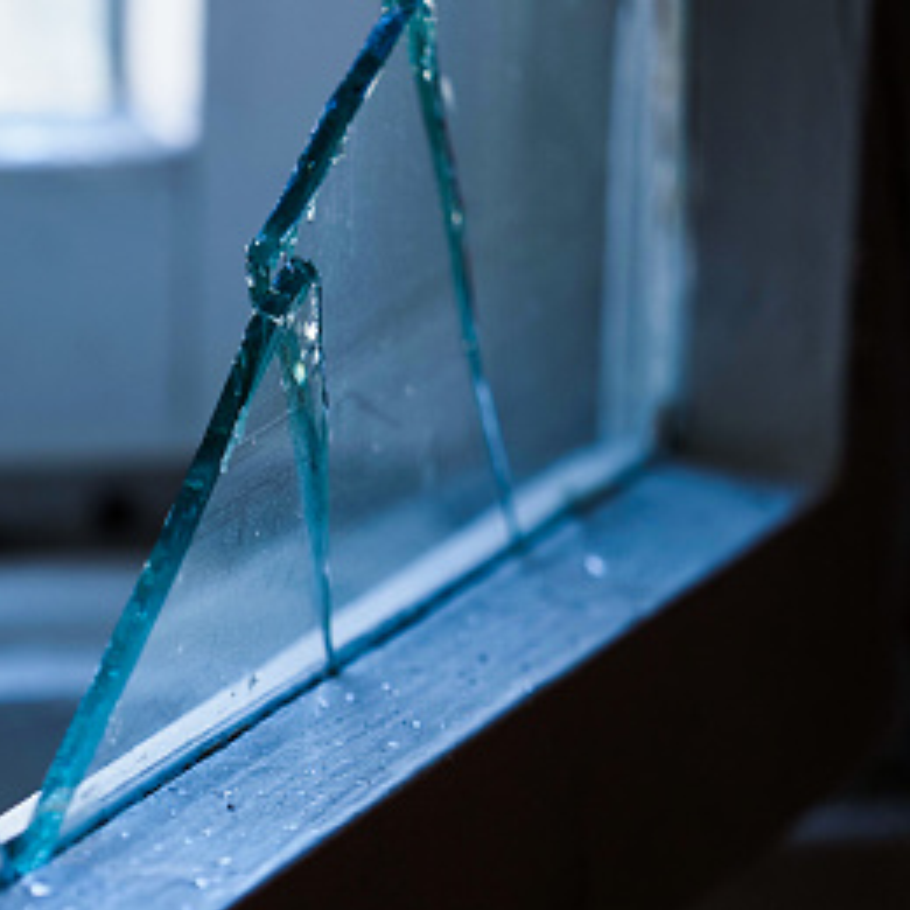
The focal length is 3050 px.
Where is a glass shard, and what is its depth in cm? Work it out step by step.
Position in the image: (208, 596)
Opposite edges: (40, 862), (313, 295)
Size in pixels = √((313 − 40)² + (862 − 295)²) = 629 px
Actual size ≈ 10.0 cm
Depth = focal length × actual size / size in pixels = 3050 × 10.0 / 629 = 48.5 cm
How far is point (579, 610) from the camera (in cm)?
58.0
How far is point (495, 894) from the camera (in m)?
0.530
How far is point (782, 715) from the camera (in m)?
0.647
